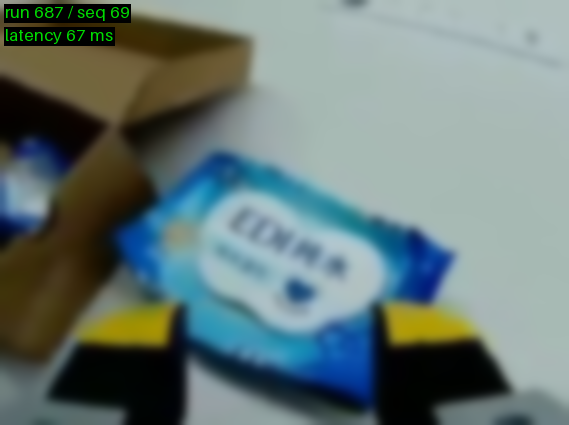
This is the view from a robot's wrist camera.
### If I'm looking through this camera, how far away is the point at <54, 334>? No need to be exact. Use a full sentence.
Along the camera's viewing axis, the point at <54, 334> is 0.25 m out.

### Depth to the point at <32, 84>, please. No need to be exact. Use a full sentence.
From the lens, the point at <32, 84> is about 0.28 m away.

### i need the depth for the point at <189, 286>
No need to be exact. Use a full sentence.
The depth of the point at <189, 286> is 0.23 m.

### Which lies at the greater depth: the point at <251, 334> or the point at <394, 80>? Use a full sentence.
Ranking the point at <251, 334> and the point at <394, 80> by depth, the farther comes out as the point at <394, 80>.

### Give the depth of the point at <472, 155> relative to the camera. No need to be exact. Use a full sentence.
From the lens, the point at <472, 155> is about 0.30 m away.

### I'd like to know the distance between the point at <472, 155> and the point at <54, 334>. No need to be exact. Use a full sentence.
The point at <472, 155> and the point at <54, 334> are 0.33 m apart.

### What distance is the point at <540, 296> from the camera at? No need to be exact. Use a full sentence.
In this image, the depth of the point at <540, 296> is roughly 0.24 m.

